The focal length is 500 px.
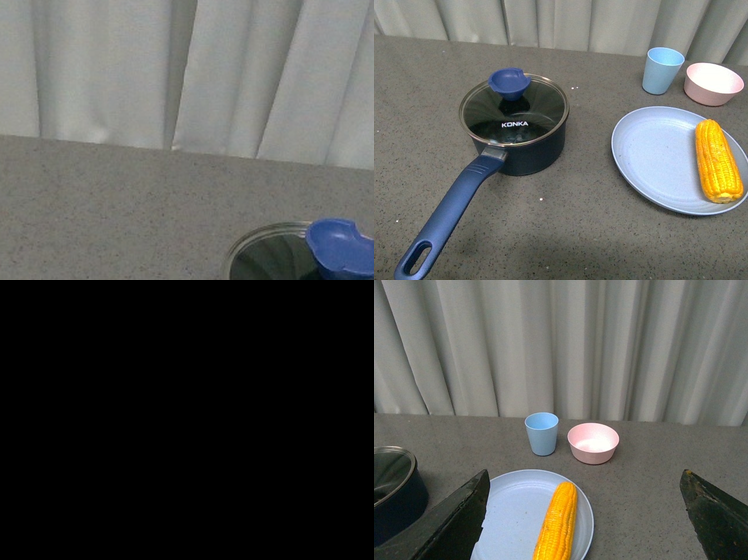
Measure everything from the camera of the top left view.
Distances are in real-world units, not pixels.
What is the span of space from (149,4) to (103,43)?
82mm

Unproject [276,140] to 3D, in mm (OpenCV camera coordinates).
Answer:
(127, 3, 739)

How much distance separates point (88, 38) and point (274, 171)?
318 mm

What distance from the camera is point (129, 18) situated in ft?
2.15

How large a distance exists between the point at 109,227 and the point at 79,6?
292 millimetres

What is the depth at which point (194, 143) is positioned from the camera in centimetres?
74.0

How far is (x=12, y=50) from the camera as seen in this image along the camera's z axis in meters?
0.68

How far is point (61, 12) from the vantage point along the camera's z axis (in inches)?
26.10

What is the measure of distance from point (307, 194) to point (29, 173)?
37.3 centimetres

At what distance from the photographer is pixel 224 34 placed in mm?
655

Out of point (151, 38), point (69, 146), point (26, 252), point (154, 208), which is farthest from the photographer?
point (69, 146)

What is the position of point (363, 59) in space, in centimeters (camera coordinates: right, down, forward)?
(23.0, -10.4, 70.4)

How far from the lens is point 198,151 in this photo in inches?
29.52

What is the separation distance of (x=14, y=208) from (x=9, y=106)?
199mm

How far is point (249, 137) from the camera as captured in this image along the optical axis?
748mm

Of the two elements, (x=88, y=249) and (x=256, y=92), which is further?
(x=256, y=92)

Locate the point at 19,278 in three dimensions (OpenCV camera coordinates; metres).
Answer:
(-0.167, 0.137, 0.472)

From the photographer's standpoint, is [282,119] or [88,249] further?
[282,119]

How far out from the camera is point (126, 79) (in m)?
0.69

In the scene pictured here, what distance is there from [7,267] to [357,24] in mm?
503

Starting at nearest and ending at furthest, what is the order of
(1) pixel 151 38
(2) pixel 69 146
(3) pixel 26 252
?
(3) pixel 26 252, (1) pixel 151 38, (2) pixel 69 146

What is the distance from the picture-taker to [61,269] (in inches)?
19.35

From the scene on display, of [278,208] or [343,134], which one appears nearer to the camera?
[278,208]
